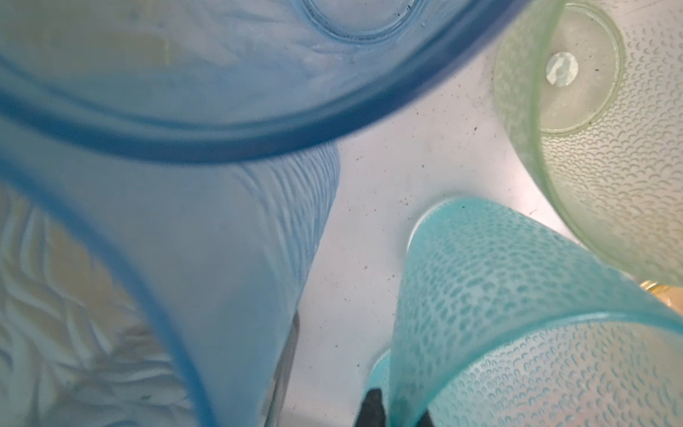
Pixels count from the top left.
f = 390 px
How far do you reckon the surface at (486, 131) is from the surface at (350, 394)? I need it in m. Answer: 0.154 metres.
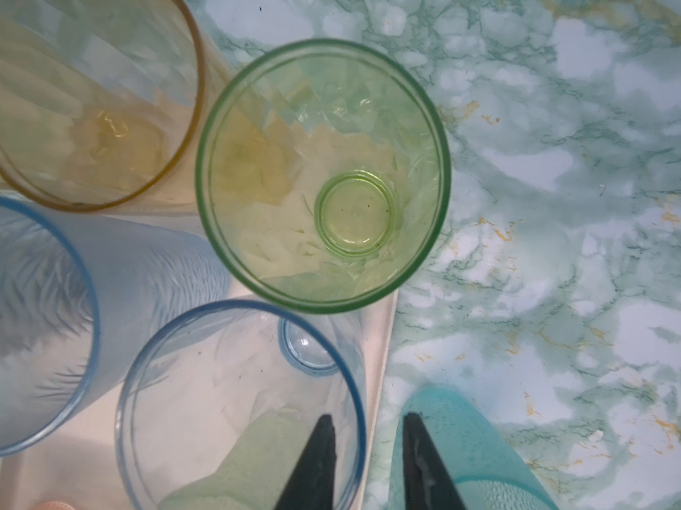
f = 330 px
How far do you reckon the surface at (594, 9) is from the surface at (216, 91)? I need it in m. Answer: 0.287 metres.
